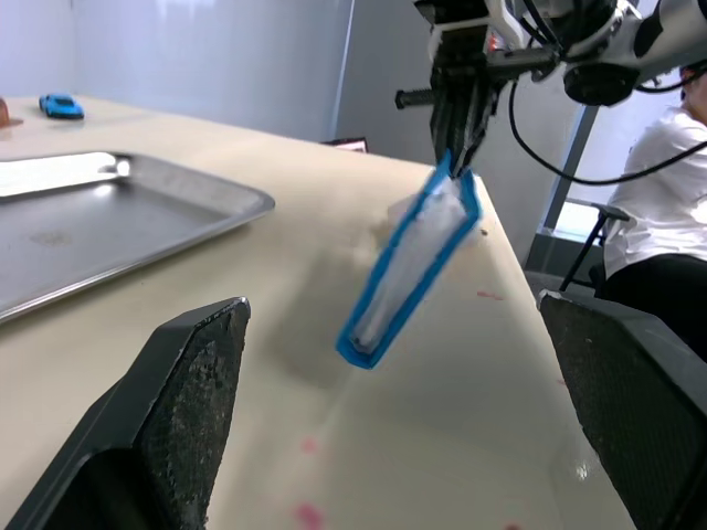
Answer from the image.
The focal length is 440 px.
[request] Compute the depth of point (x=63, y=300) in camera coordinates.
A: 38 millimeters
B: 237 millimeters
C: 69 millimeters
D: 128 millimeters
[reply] B: 237 millimeters
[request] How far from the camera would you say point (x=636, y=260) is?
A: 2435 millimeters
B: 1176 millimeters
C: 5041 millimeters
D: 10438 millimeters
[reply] B: 1176 millimeters
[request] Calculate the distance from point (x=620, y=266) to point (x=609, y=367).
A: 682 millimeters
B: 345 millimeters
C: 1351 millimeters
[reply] C: 1351 millimeters
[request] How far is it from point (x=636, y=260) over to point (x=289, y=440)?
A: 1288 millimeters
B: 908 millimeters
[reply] A: 1288 millimeters
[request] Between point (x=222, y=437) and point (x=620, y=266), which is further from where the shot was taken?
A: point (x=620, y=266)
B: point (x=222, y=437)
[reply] A: point (x=620, y=266)
